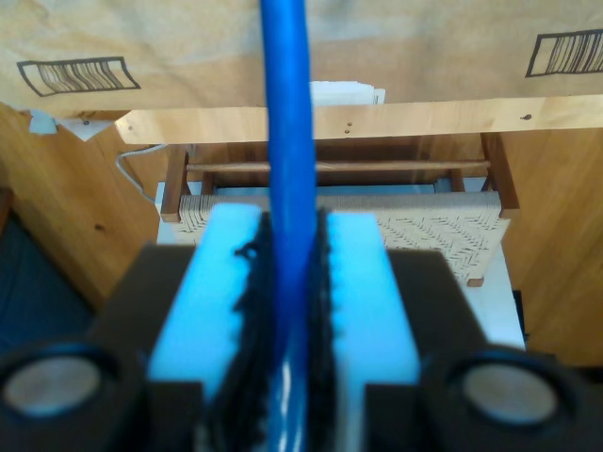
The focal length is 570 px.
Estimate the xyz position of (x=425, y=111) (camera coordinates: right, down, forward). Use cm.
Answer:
(10.9, -10.5, 53.7)

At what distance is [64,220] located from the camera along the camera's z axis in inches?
82.30

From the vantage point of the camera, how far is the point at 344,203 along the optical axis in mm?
1346

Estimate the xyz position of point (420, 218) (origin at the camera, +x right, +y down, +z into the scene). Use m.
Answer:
(0.269, -0.012, 1.374)

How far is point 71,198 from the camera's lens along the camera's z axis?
6.531ft

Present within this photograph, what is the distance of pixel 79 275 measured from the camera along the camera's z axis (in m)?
2.366

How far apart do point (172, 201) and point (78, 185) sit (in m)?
0.683

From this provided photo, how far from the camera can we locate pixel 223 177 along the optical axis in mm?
1699

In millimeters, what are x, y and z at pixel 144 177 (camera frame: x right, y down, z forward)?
(-542, -154, 1904)

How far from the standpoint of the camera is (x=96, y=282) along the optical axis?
2410 millimetres

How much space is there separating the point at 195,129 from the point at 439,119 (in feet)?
0.762

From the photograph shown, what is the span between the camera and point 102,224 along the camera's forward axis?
2.108 metres

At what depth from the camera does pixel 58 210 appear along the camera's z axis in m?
2.041

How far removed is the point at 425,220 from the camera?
4.531ft
